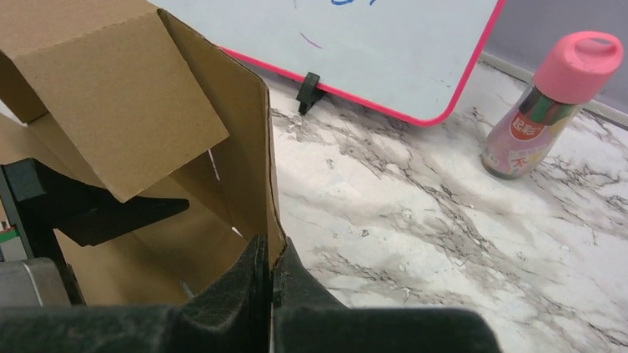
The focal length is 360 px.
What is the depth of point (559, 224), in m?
0.314
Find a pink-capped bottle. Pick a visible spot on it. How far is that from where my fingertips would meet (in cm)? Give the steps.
Where the fingertips would meet: at (274, 243), depth ~ 14.9 cm
Pink-capped bottle: at (578, 68), depth ~ 24.4 cm
Forward = object depth - fingertip depth = 24.4 - 14.9 = 9.5 cm
Right of the fingertips ~ 20.3 cm
Down from the fingertips ~ -10.7 cm
Total distance = sqrt(forward**2 + right**2 + down**2) = sqrt(9.5**2 + 20.3**2 + (-10.7)**2) = 24.8 cm
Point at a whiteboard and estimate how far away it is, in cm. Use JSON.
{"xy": [389, 47], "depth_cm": 33.6}
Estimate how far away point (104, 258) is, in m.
0.291
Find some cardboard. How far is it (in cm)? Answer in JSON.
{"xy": [138, 105], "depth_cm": 14.1}
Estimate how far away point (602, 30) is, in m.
0.368
